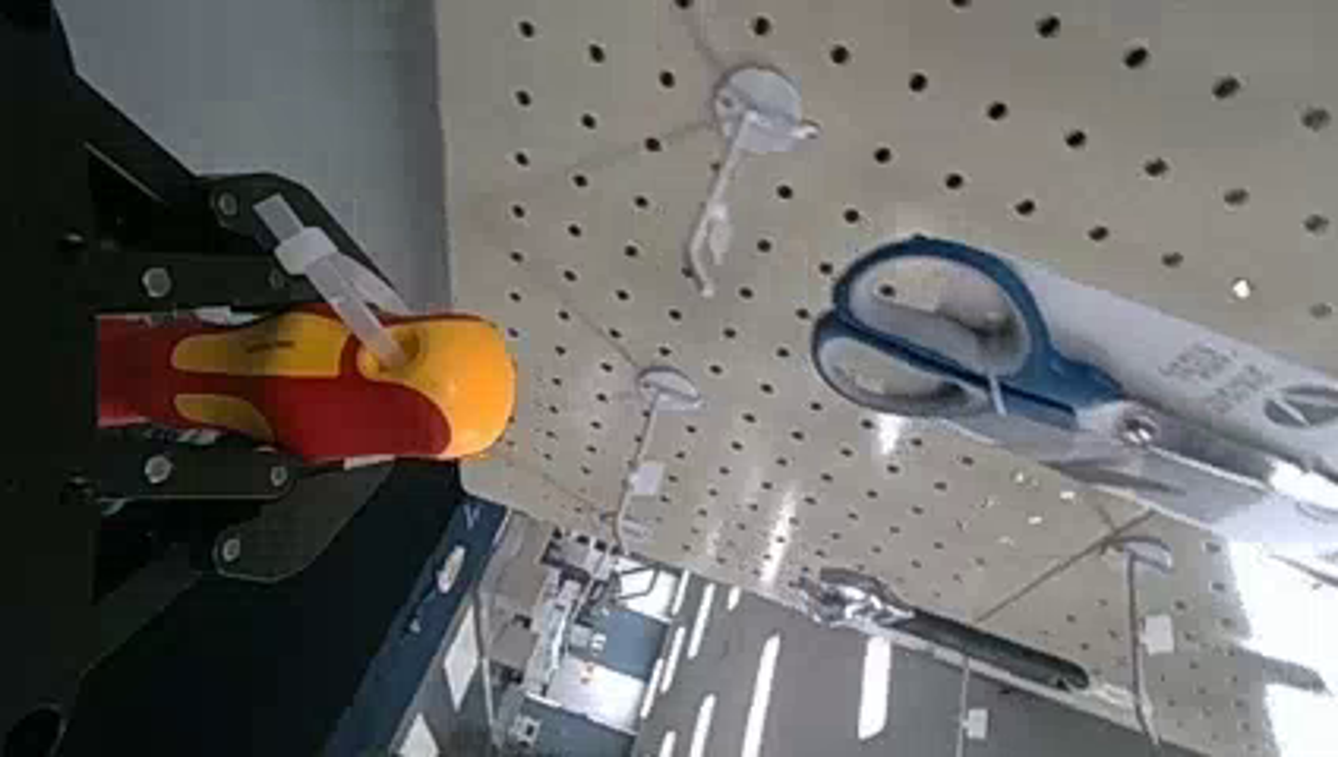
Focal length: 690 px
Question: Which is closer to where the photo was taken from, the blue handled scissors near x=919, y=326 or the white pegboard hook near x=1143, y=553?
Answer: blue handled scissors

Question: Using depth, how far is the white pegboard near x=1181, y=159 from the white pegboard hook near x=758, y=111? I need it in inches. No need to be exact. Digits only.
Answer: 6

